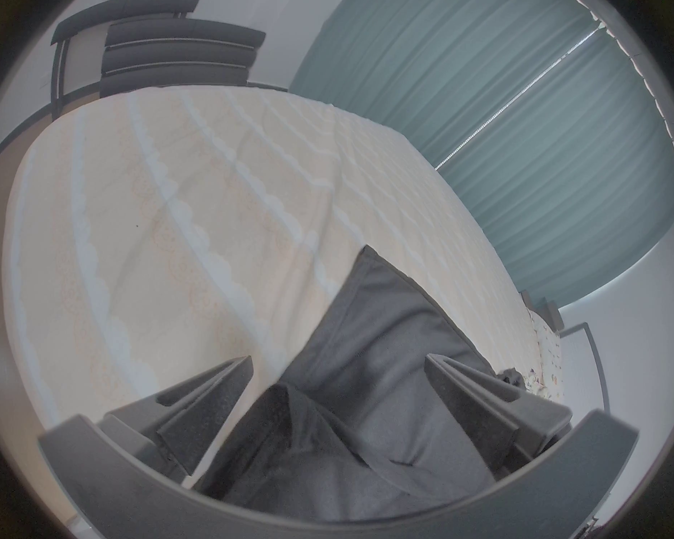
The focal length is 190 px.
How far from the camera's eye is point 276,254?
14.5 cm

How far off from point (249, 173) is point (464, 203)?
5.122ft

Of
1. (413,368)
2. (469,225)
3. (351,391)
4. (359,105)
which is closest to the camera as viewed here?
(351,391)

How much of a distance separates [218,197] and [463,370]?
201mm

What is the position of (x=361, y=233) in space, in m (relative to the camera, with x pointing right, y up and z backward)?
(0.029, 0.043, -0.221)

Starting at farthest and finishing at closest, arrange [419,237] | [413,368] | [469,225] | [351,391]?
[469,225]
[419,237]
[413,368]
[351,391]

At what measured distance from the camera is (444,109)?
0.973 metres

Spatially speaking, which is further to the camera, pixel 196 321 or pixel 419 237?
pixel 419 237

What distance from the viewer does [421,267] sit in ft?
0.870

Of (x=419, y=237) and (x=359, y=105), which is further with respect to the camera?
(x=359, y=105)

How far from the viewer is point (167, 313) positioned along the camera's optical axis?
0.085m

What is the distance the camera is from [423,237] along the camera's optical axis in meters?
0.325

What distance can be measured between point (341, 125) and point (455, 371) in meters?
0.542

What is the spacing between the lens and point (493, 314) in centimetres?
40.1

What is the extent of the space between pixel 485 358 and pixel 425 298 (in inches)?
8.58

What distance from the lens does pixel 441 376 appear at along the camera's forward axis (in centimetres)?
7.2

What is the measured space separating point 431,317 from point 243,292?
0.204 metres

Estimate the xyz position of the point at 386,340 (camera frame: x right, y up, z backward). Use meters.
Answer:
(0.044, -0.063, -0.158)

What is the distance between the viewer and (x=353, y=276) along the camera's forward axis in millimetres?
176

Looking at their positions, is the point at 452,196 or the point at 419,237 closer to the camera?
the point at 419,237

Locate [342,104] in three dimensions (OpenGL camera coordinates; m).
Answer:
(0.048, 1.492, -1.359)

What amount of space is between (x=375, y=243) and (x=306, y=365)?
16.2 cm

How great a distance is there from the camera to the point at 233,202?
144mm
